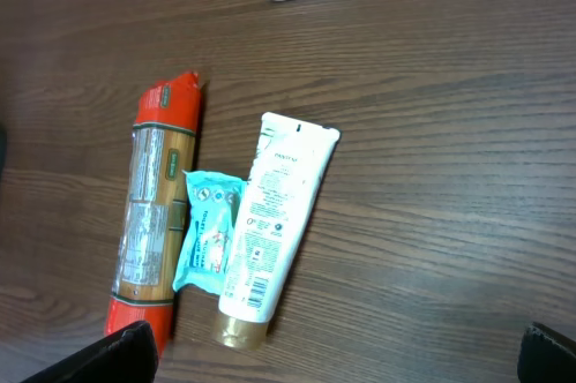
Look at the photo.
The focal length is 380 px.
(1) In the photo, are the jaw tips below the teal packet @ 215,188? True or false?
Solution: True.
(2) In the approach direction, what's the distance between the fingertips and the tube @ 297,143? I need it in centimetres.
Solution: Around 26.9 cm forward.
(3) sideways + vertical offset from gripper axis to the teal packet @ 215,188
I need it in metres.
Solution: The gripper should go 0.122 m left and 0.068 m down.
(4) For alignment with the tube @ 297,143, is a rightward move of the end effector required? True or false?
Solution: false
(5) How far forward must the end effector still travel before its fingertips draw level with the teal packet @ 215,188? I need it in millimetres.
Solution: 274 mm ahead.
